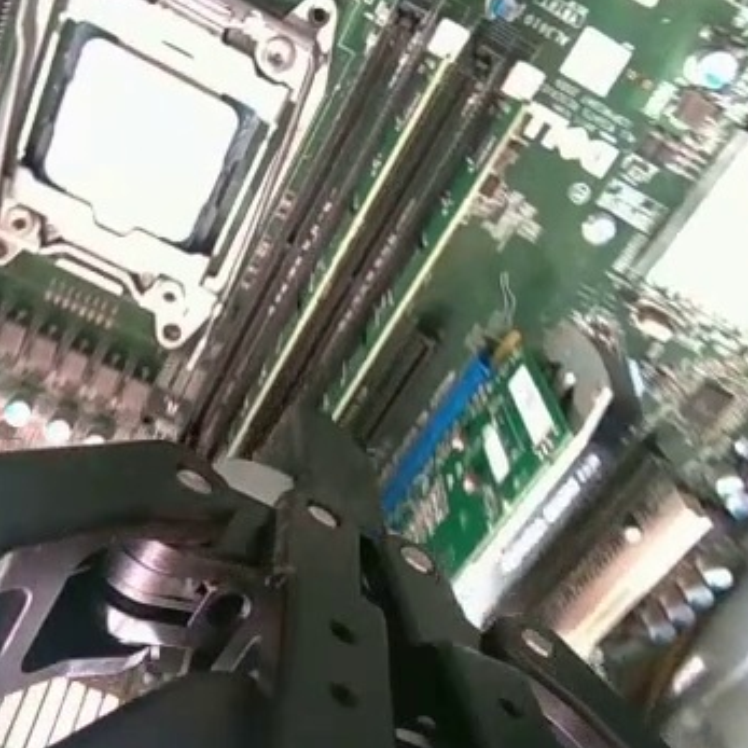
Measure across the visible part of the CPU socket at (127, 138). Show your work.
True size: about 7.6 cm
Edges: (3, 105), (280, 180)
Size in pixels = sqrt((280 - 3)^2 + (180 - 105)^2) = 287 px
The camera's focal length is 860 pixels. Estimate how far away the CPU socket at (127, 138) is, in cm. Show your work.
Depth = focal length * true size / size in pixels = 860 * 7.6 / 287 = 22.8 cm
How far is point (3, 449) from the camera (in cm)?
28.7
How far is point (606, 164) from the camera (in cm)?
22.5
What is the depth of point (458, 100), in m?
0.217
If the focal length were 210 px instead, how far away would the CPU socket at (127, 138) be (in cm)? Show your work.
Depth = focal length * true size / size in pixels = 210 * 7.6 / 287 = 5.6 cm
